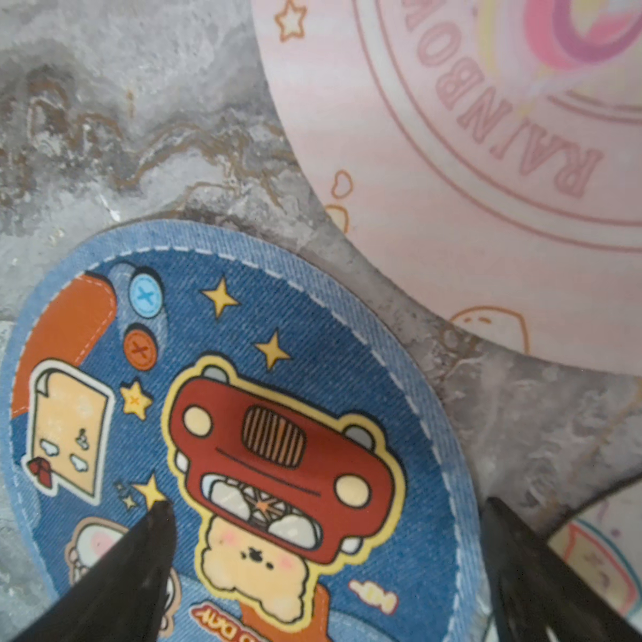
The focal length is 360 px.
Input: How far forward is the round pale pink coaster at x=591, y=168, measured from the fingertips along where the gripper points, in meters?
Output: 0.019 meters.
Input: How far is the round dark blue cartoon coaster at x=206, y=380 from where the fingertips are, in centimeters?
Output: 5.5 centimeters.
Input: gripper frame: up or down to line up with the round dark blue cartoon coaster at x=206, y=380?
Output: Up.
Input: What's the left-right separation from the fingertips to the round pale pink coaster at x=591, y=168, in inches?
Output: Right by 2.1 inches.
